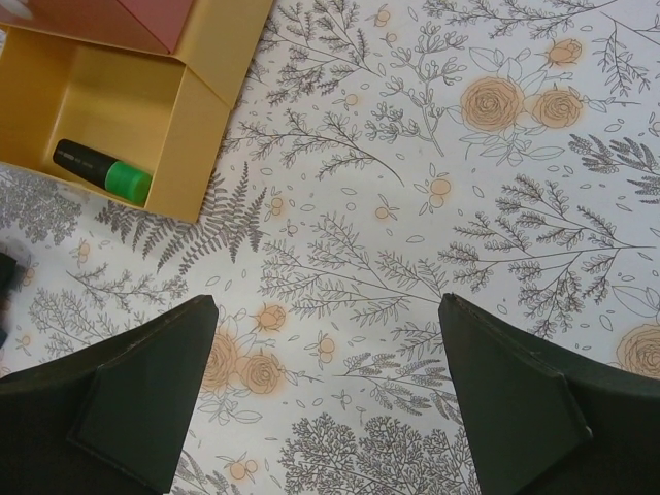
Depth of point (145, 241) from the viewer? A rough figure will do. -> 13 in
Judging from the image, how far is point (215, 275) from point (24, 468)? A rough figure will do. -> 10 in
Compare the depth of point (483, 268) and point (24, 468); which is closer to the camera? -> point (24, 468)
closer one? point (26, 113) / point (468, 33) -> point (468, 33)
